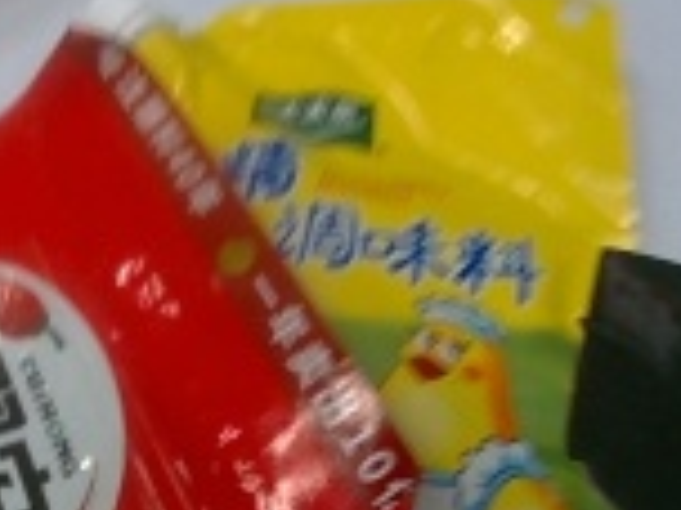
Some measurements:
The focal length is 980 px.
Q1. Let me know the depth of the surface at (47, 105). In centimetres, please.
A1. 22.5 cm.

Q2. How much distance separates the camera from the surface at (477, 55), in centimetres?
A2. 26.7 cm.

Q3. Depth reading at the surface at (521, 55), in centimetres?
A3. 26.5 cm.

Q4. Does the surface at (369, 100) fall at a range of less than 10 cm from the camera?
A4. Nope.

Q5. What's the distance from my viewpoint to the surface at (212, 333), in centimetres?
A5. 18.8 cm.

